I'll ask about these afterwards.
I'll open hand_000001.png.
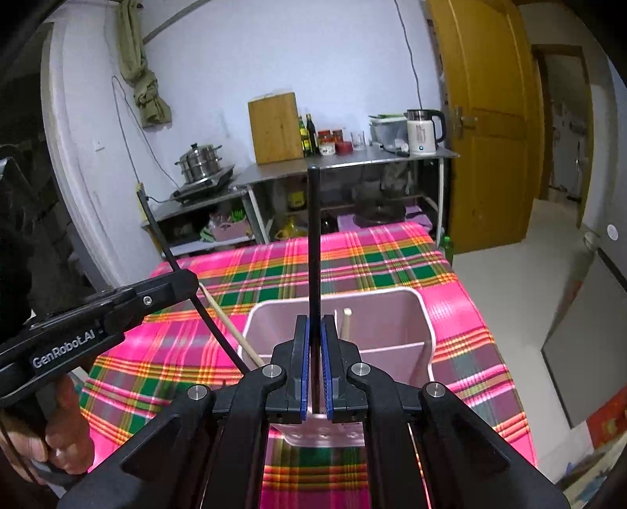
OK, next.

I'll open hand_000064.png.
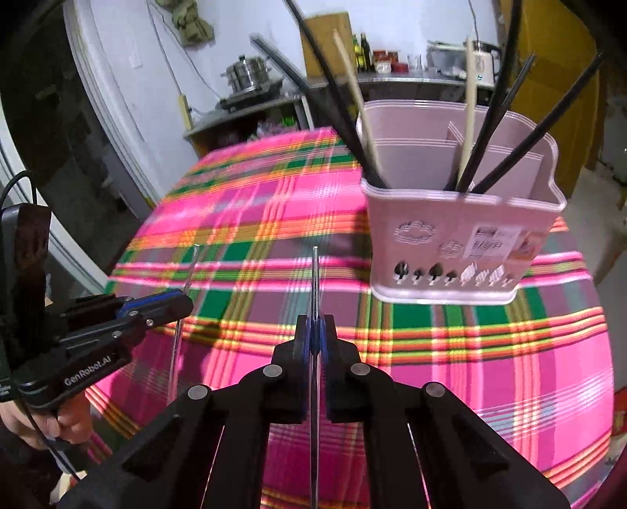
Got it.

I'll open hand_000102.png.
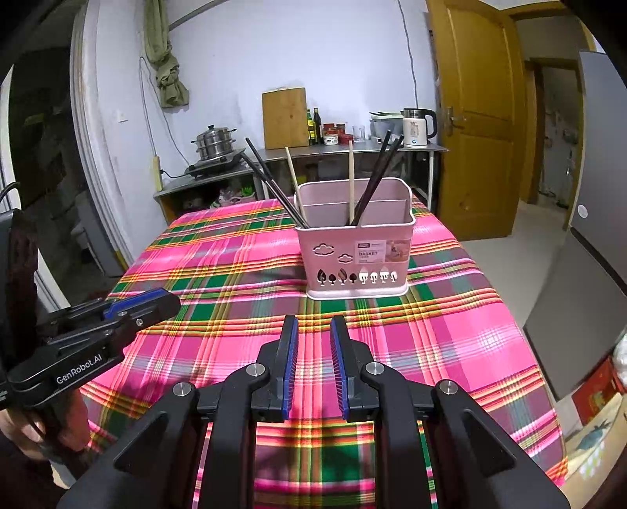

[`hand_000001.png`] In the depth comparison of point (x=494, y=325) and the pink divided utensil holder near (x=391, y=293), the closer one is the pink divided utensil holder near (x=391, y=293).
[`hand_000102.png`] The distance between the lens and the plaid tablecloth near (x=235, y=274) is 417mm.
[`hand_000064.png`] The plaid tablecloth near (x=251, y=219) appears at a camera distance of 328mm.
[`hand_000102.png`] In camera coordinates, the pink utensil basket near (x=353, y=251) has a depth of 295mm.
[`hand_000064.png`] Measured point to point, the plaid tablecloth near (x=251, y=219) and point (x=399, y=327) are 241mm apart.
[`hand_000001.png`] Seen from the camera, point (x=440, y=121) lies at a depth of 937mm.
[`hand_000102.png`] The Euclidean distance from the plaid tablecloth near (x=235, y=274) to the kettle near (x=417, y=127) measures 1264mm.
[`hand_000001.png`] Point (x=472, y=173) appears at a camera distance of 1121mm.
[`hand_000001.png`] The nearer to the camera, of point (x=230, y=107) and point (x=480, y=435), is point (x=480, y=435).
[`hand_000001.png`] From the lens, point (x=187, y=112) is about 1263mm away.
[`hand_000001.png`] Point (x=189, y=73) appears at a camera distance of 1094mm.
